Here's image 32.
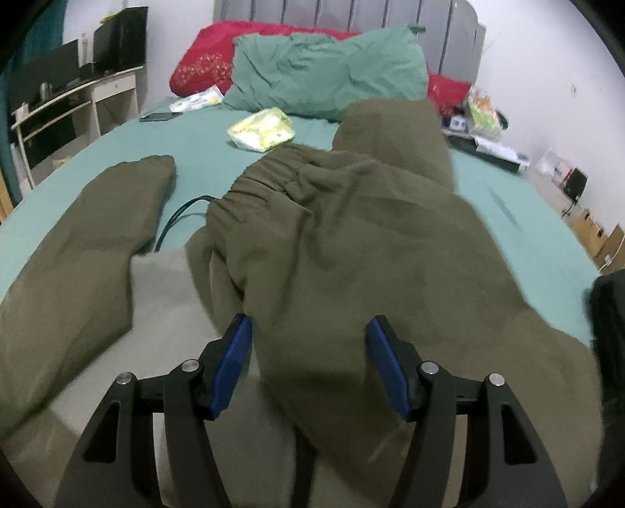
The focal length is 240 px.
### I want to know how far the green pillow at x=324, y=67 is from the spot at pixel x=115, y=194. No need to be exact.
~544 millimeters

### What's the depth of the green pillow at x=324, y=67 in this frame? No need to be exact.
~458 millimeters

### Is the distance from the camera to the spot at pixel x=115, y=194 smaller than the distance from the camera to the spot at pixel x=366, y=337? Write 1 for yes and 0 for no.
0

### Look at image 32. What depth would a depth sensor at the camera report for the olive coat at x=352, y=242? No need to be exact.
~118 millimeters

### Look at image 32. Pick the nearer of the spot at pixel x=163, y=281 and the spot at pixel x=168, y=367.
the spot at pixel x=168, y=367

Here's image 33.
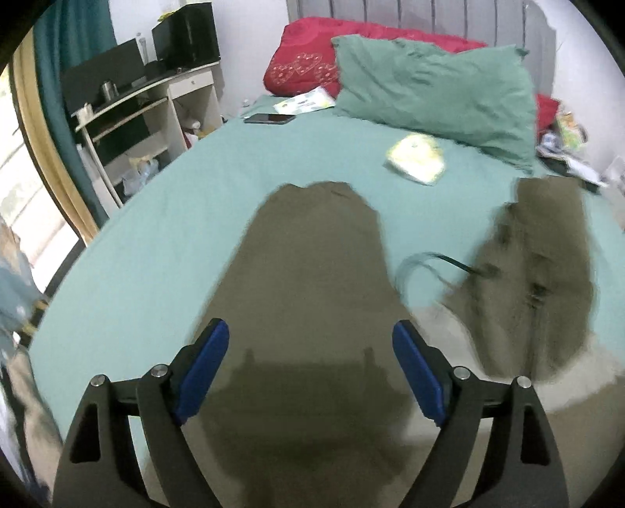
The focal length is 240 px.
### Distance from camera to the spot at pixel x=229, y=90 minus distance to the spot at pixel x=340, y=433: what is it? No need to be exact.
~1020 millimeters

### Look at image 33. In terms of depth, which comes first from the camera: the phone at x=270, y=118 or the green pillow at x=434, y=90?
the green pillow

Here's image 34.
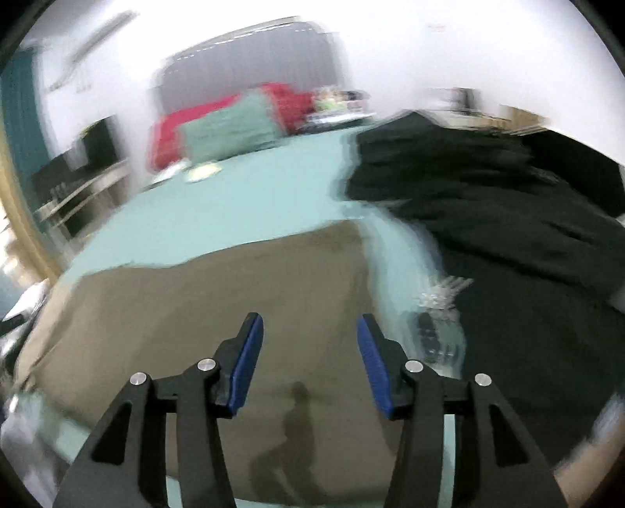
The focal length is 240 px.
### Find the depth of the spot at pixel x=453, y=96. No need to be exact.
~1318 millimeters

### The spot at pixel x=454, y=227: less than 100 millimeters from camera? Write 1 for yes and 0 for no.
0

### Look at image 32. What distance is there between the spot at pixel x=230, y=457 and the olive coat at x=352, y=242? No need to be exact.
~129 millimeters

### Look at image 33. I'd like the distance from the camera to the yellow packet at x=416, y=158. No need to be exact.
~391 millimeters

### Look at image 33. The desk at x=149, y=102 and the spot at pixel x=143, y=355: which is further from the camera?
the desk at x=149, y=102

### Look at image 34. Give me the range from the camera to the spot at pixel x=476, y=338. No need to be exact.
~168 millimeters

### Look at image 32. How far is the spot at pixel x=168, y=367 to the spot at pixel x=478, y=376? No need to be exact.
~165 millimeters

